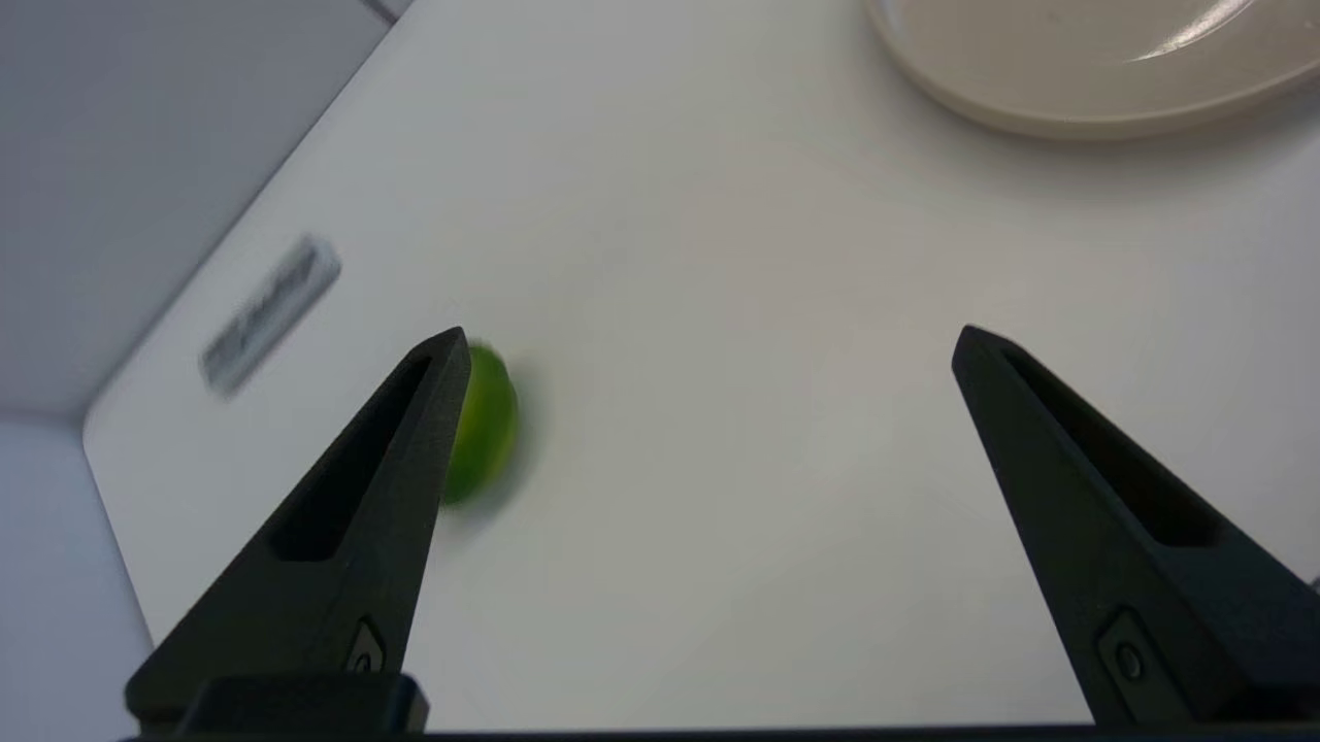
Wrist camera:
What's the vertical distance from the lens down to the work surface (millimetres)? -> approx. 291 mm
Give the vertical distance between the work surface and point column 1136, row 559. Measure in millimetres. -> approx. 199 mm
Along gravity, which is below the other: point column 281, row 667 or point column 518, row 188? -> point column 518, row 188
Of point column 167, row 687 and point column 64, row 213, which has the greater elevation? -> point column 167, row 687
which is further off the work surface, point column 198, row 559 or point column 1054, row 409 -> point column 1054, row 409
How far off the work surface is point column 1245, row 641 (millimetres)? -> approx. 207 mm
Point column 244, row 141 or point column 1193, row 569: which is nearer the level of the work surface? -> point column 244, row 141
